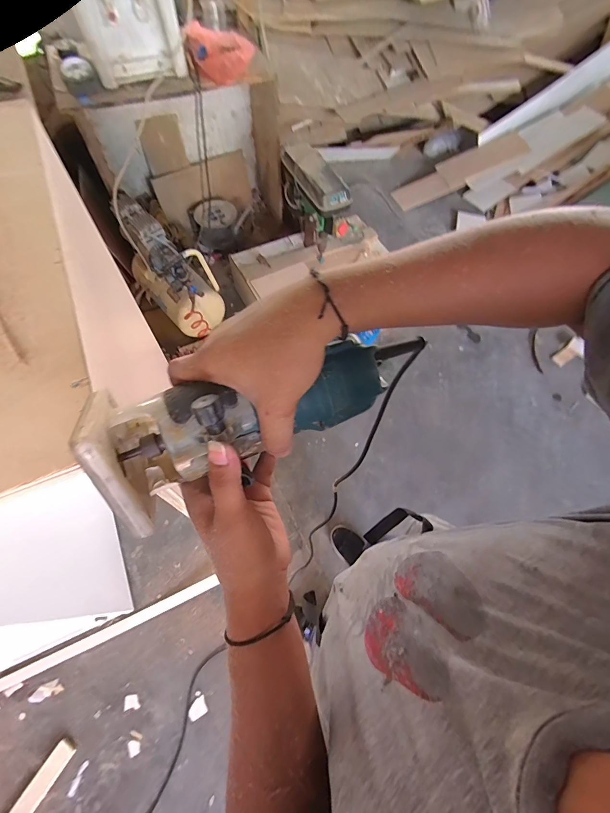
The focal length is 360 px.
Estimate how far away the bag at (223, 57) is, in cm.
139.0
